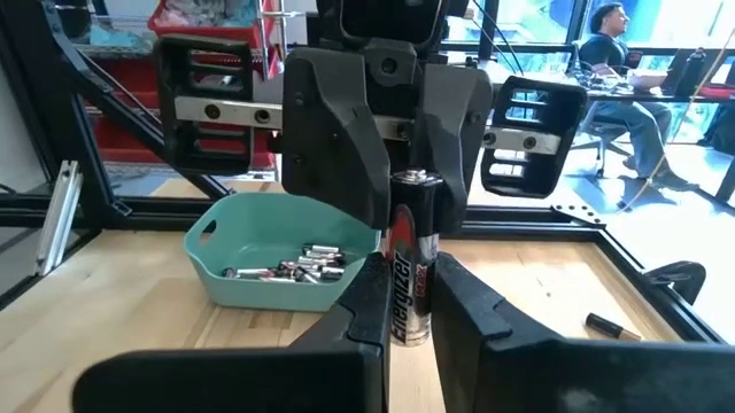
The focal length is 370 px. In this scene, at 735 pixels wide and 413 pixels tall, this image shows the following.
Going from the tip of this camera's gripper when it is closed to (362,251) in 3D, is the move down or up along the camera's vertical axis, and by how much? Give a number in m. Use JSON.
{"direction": "down", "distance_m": 0.042}

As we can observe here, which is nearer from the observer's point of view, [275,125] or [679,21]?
[275,125]

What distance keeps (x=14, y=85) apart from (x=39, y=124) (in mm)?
49

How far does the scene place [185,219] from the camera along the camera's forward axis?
542 millimetres

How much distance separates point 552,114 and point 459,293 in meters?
0.135

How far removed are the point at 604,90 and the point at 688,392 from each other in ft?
8.094

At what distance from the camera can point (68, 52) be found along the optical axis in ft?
1.436

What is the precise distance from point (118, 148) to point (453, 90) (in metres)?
2.549

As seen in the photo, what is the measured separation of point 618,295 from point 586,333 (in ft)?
0.292

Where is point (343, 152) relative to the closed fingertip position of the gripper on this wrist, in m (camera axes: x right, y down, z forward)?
(-0.020, -0.036, 0.009)

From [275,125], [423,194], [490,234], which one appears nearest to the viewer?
[423,194]

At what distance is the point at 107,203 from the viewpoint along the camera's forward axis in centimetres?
52.4

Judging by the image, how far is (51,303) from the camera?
1.332 ft

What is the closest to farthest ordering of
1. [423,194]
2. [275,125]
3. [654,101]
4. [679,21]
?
[423,194] → [275,125] → [654,101] → [679,21]

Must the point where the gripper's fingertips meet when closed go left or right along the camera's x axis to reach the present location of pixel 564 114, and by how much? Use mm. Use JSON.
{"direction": "right", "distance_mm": 79}

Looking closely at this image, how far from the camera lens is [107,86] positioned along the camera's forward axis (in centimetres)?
46.3

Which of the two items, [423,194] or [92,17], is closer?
[423,194]

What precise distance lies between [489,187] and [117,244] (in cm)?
52.7

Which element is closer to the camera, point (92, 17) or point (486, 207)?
point (486, 207)

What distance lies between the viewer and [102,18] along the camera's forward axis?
7.138 ft

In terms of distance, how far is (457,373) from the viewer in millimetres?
75

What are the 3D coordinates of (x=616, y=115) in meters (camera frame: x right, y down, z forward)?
(1.587, -0.598, 2.428)

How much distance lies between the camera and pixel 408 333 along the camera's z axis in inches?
3.99

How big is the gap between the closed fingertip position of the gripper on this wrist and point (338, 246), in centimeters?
39.8

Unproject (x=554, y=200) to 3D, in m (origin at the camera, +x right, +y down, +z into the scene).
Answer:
(0.299, -0.010, 0.618)

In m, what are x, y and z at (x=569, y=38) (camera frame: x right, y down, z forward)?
(1.595, -1.379, 3.031)

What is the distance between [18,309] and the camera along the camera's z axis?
1.305ft
